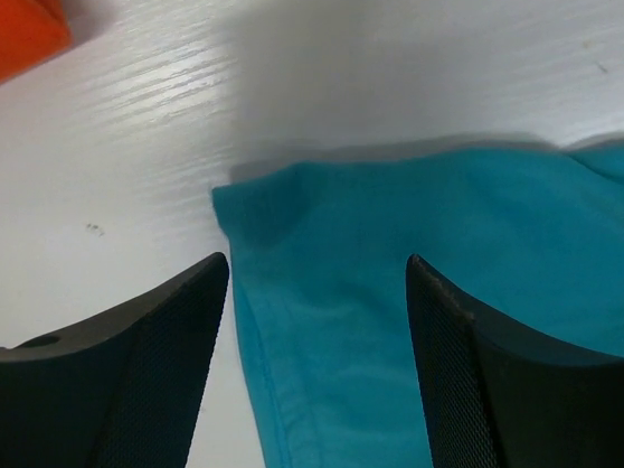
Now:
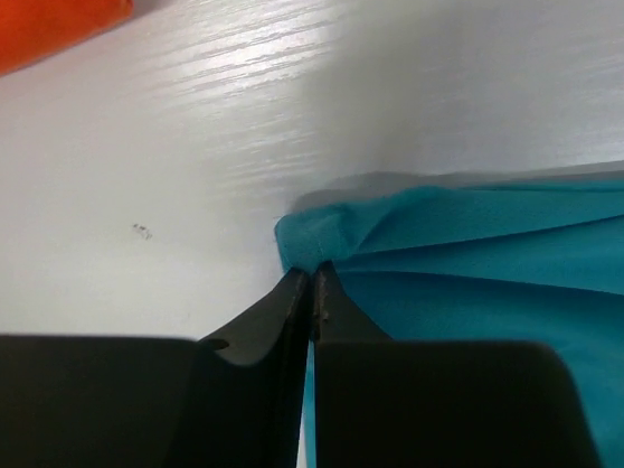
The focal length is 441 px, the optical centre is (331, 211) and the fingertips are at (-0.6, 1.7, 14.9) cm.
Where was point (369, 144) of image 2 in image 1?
[278, 132]
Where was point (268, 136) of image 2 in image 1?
[197, 134]
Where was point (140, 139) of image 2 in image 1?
[87, 148]
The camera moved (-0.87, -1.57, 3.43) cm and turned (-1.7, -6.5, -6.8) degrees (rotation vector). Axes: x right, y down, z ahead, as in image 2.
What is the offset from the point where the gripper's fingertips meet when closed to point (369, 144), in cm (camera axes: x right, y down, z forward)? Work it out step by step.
Match in image 1: (278, 132)
Lens distortion: small
Without the rotation = (278, 132) rotated by (1.7, 6.5, 6.8) degrees = (338, 116)
Disparity in x = 338 - 369 = -31 px
Pixels from centre = 338 - 331 = 7 px
Depth = (focal length * move right - pixels from centre * move ahead) / disparity = (441 * (-0.87) - 7 * 3.43) / (-31) = (-383.67 - 24.01) / (-31) = -407.68 / (-31) = 13.2 cm
Right of the camera = (x - centre x) * depth / focal length = (369 - 331) * 13.2 / 441 = 1.1 cm
Down from the camera = (y - centre y) * depth / focal length = (144 - 211) * 13.2 / 441 = -2.0 cm
Offset = (right, down, depth) - fingertips = (1.1, -2.0, 13.2) - (-0.6, 1.7, 14.9) = (1.7, -3.7, -1.7) cm
If I closed now, would that point be between the fingertips? no
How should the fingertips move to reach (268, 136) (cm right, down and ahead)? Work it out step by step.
Match in image 1: (197, 134)
Lens distortion: small
Without the rotation = (197, 134) rotated by (1.7, 6.5, 6.8) degrees = (260, 111)
Disparity in y = 111 - 136 = -25 px
Pixels from centre = 111 - 211 = -100 px
Depth = (focal length * move down - pixels from centre * move ahead) / disparity = (441 * (-1.57) - (-100) * 3.43) / (-25) = (-692.37 - (-343)) / (-25) = -349.37 / (-25) = 14.0 cm
Right of the camera = (x - centre x) * depth / focal length = (268 - 331) * 14.0 / 441 = -2.0 cm
Down from the camera = (y - centre y) * depth / focal length = (136 - 211) * 14.0 / 441 = -2.4 cm
Offset = (right, down, depth) - fingertips = (-2.0, -2.4, 14.0) - (-0.6, 1.7, 14.9) = (-1.4, -4.1, -0.9) cm
If I closed now, would that point be between the fingertips? no
